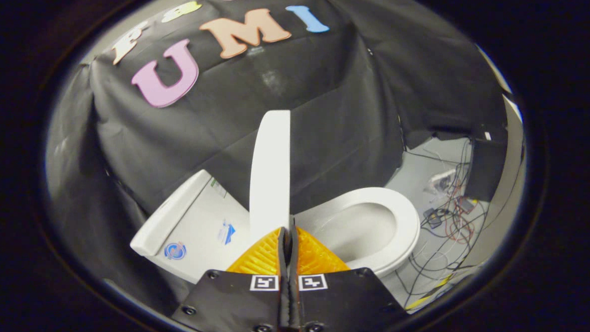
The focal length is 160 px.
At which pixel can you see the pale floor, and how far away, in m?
(412, 181), 0.811 m

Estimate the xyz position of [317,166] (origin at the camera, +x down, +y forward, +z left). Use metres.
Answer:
(0.000, 0.740, -0.104)

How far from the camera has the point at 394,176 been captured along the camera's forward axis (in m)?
0.938

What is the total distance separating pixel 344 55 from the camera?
0.634m

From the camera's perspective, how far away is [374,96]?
75.3 cm

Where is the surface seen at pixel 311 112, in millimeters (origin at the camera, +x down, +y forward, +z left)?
(-262, 671, -73)

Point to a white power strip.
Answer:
(444, 178)

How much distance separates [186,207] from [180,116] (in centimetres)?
43.1

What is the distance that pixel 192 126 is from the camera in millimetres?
524

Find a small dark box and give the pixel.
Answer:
(433, 217)

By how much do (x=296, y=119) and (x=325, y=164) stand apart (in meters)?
0.271

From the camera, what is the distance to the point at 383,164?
34.68 inches

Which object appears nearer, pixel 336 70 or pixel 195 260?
pixel 195 260

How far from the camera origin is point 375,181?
2.904ft

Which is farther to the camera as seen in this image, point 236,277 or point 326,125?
point 326,125

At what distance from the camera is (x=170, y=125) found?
485mm

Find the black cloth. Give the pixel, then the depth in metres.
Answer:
[246,110], 0.580 metres

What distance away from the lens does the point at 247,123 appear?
0.596 metres

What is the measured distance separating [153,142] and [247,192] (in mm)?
474

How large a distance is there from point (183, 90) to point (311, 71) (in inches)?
21.42

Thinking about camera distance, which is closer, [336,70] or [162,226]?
[162,226]
